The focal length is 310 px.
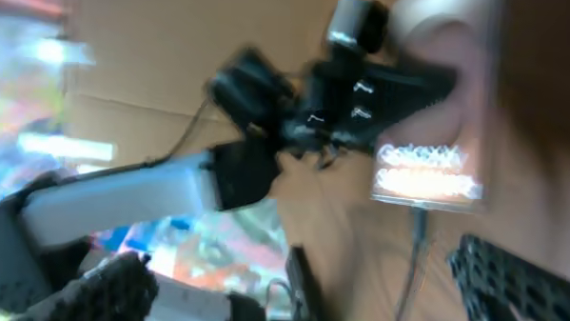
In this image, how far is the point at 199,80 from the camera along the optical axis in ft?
2.689

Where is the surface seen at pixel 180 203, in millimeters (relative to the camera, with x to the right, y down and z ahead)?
(-113, 46, 336)

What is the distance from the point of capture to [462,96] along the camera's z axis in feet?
0.624

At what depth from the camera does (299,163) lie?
0.757m

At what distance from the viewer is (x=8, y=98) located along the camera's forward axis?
792mm

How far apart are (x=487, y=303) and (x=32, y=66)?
1.010 m

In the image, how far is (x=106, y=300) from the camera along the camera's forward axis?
7.4 centimetres

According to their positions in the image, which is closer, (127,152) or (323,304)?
(323,304)

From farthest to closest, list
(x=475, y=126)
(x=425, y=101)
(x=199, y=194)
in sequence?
1. (x=199, y=194)
2. (x=425, y=101)
3. (x=475, y=126)

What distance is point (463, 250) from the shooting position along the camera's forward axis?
0.088m

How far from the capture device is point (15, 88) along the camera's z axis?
0.785 meters

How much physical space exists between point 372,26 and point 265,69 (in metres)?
0.105

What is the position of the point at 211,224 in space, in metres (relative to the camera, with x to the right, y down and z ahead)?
(-0.245, 0.213, 1.040)

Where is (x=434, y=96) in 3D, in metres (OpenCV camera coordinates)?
(0.098, -0.042, 0.200)

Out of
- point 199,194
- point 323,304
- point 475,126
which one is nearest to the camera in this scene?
point 475,126

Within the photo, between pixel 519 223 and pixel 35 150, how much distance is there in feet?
3.488

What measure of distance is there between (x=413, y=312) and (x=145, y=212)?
0.292 meters

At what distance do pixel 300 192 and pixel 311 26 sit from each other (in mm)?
432

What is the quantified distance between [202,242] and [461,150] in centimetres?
100.0

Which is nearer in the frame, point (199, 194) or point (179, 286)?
point (199, 194)

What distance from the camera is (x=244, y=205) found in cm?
34.0

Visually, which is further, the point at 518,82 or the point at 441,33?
the point at 518,82

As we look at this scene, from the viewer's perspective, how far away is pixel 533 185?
0.211 metres
